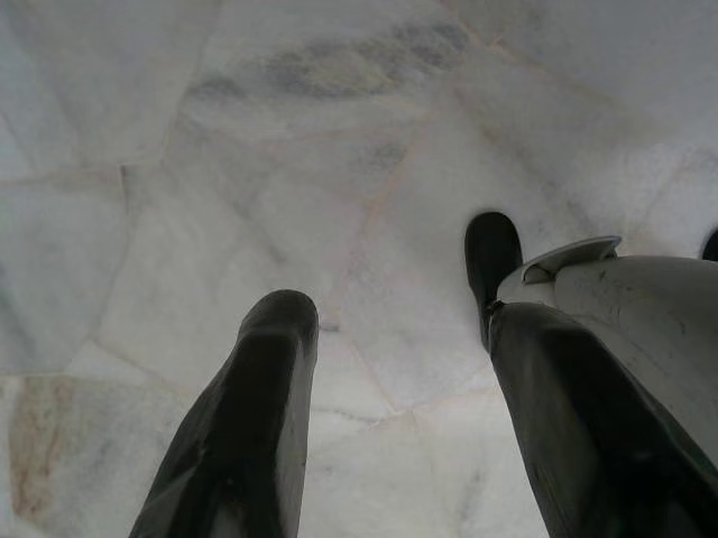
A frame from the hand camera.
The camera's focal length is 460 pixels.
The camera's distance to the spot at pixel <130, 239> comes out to 69.9 cm.
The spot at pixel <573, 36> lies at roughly 57.6 cm from the camera.
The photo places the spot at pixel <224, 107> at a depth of 65.0 cm.
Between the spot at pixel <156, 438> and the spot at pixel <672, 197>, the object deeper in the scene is the spot at pixel <156, 438>.
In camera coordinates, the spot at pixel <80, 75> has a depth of 67.9 cm.
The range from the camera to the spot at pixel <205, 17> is 63.8 cm.
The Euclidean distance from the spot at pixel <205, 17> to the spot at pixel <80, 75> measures 21.6 cm.
